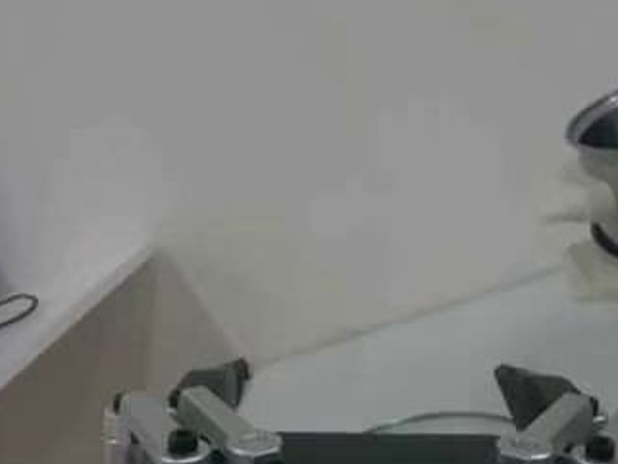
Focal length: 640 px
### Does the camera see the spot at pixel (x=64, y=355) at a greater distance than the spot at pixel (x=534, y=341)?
yep

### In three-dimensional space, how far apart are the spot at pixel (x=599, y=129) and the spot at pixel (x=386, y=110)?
30.2 cm

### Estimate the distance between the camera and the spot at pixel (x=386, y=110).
73.6 cm

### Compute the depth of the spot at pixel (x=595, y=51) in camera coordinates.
67.2 cm

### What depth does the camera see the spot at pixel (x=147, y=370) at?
90.2 cm

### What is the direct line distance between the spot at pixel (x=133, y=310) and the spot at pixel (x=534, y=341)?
53.0 cm

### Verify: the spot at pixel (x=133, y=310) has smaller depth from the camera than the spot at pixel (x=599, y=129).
nope

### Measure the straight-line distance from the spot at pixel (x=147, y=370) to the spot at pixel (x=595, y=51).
70.3 cm

